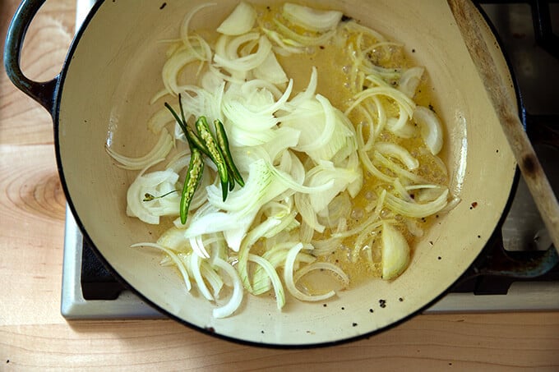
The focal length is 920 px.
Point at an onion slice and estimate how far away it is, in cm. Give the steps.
Pixel: (236, 290)
Edge pixels: (228, 263), (228, 315)
Apparent size = 315 - 263 = 52 px
Actual size ≈ 3.5 cm
Distance from the camera = focal length · actual size / apparent size = 920 · 3.5 / 52 = 61.9 cm
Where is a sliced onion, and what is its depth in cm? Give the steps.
Pixel: (417, 206)
Edge pixels: (387, 206), (445, 204)
Apparent size = √((445 - 387)² + (206 - 204)²) = 58 px
Actual size ≈ 4.0 cm
Distance from the camera = focal length · actual size / apparent size = 920 · 4.0 / 58 = 63.4 cm
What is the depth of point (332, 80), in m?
0.669
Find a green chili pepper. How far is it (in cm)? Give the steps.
Pixel: (214, 153)
Edge pixels: (200, 117), (226, 198)
Apparent size = √((226 - 200)² + (198 - 117)²) = 85 px
Actual size ≈ 5.8 cm
Distance from the camera = focal length · actual size / apparent size = 920 · 5.8 / 85 = 62.8 cm
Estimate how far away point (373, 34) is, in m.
0.673
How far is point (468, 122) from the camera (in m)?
0.645
